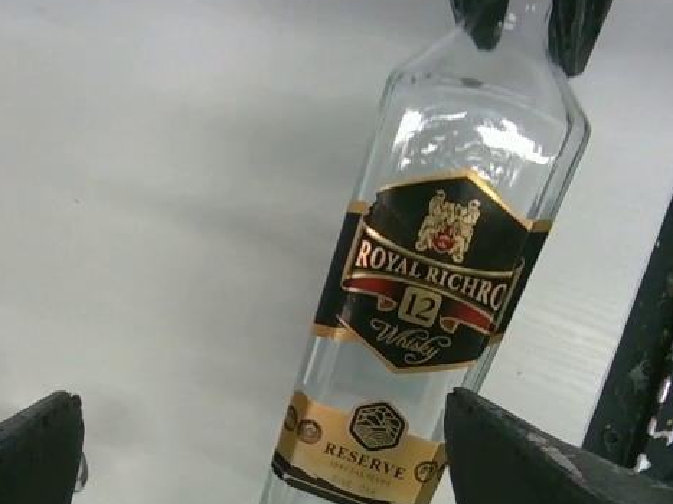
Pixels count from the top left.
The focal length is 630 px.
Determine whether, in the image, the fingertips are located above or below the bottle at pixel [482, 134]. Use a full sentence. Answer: The fingertips appear below the bottle at pixel [482, 134] in the image.
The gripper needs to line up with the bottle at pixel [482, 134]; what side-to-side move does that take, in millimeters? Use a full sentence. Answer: The lateral offset of the bottle at pixel [482, 134] from the gripper fingertips is 68 mm right.
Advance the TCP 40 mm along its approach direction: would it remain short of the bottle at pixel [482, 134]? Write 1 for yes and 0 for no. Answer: 1
